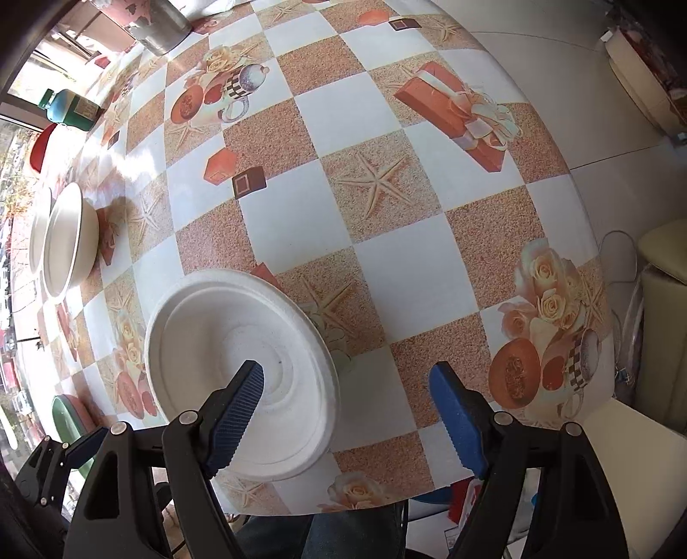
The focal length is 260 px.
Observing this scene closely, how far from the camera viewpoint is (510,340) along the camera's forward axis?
0.499 feet

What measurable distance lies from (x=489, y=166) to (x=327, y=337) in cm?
16.2

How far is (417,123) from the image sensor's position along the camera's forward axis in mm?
154

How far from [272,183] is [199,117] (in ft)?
0.386

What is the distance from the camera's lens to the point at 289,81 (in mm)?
165

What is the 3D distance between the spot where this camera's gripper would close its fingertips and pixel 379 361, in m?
0.043

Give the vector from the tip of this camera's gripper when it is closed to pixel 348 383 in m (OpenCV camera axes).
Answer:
(0.002, 0.023, 0.039)

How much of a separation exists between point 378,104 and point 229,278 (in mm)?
158

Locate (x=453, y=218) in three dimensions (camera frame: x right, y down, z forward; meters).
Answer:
(0.070, -0.047, 0.155)

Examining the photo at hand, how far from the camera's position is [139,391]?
19.4 cm

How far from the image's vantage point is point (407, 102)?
154 mm

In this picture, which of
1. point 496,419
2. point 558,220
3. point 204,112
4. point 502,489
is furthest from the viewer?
point 204,112

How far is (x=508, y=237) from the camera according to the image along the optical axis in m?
0.149

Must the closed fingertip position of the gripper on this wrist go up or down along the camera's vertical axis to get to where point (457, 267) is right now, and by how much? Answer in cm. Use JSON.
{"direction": "up", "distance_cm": 5.2}

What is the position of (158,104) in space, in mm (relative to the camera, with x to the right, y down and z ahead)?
(-209, -212, 183)

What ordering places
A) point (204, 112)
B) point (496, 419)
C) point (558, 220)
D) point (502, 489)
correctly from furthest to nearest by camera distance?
point (204, 112) > point (558, 220) > point (496, 419) > point (502, 489)

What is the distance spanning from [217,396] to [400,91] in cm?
22.0

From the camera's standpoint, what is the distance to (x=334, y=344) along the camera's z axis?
168 mm

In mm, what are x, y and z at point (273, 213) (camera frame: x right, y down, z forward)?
(-48, -54, 170)

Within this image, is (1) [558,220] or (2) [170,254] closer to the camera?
(1) [558,220]

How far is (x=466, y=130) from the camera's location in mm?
148

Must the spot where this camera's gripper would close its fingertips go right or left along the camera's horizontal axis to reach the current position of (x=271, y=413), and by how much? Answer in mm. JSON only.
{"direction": "left", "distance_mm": 51}

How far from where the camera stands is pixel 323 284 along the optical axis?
0.549 feet

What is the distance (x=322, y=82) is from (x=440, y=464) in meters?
0.312

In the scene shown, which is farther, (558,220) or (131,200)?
(131,200)

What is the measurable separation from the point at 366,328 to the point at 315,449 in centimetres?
8.0
